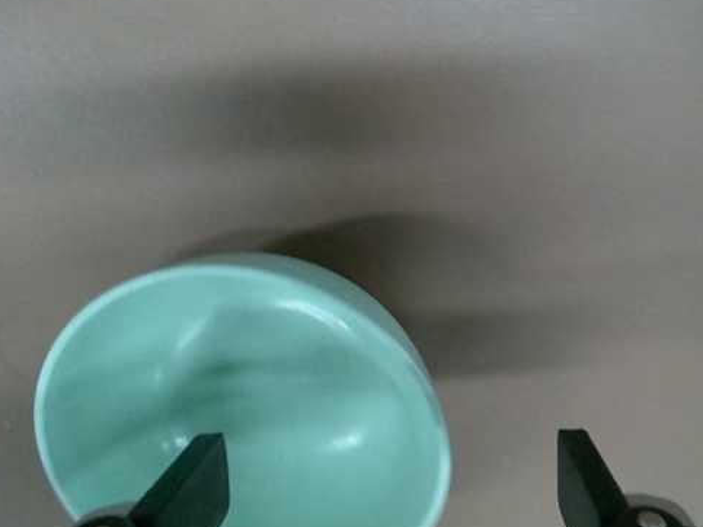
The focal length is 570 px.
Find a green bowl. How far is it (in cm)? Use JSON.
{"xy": [262, 350], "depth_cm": 22.6}
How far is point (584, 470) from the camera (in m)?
0.124
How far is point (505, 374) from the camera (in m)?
0.231
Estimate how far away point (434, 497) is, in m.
0.192
